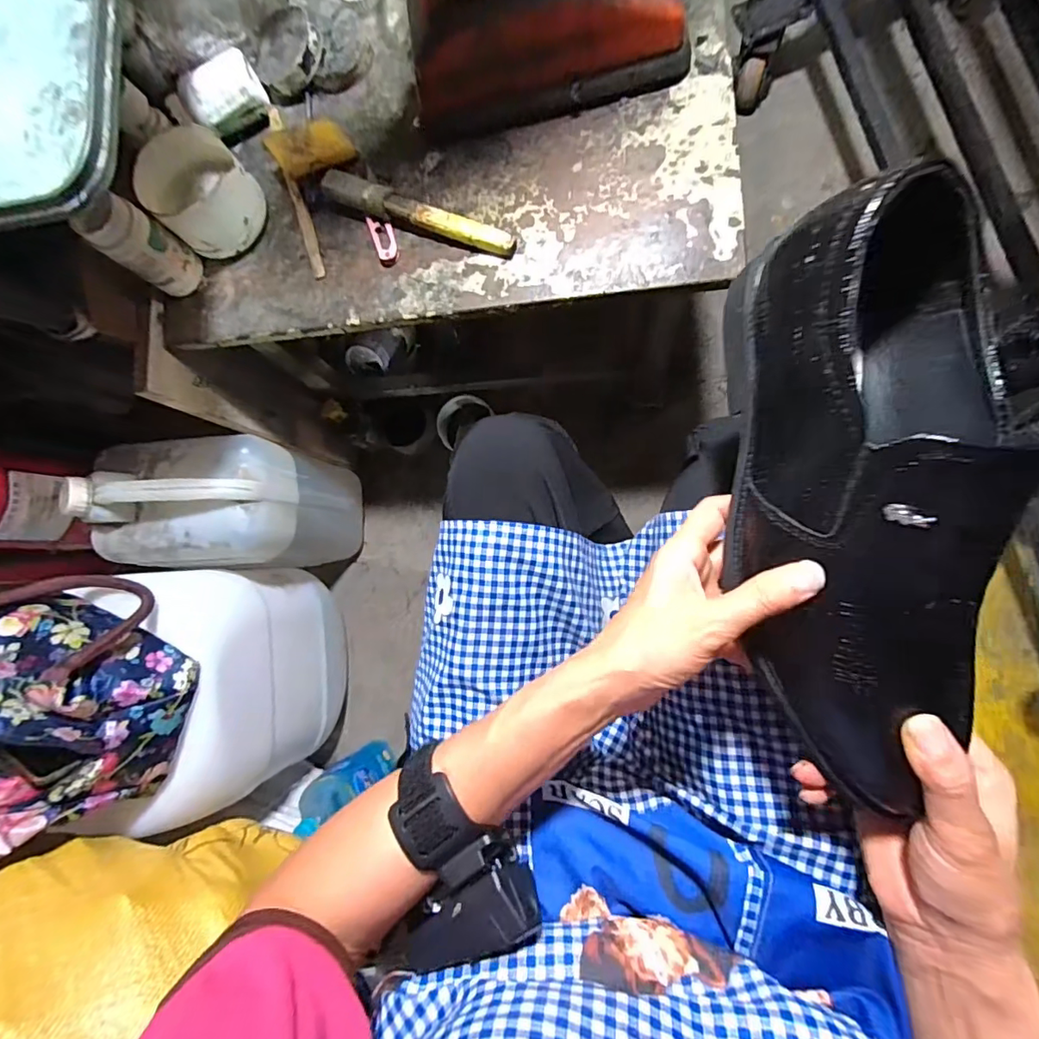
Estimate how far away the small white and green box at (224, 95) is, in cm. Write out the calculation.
Opposite edges: (203, 62), (246, 135)
Actual size ≈ 8.0 cm
Size in the image = √((246 - 203)² + (135 - 62)²) = 85 px
Focal length ≈ 520 px
Depth = focal length · actual size / size in the image = 520 · 8.0 / 85 = 48.9 cm
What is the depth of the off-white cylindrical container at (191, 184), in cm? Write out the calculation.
Opposite edges: (149, 139), (249, 249)
Actual size ≈ 13.9 cm
Size in the image = √((249 - 149)² + (249 - 139)²) = 149 px
Depth = focal length · actual size / size in the image = 520 · 13.9 / 149 = 48.5 cm
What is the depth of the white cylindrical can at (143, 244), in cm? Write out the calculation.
Opposite edges: (87, 206), (198, 289)
Actual size ≈ 12.5 cm
Size in the image = √((198 - 87)² + (289 - 206)²) = 139 px
Depth = focal length · actual size / size in the image = 520 · 12.5 / 139 = 46.8 cm
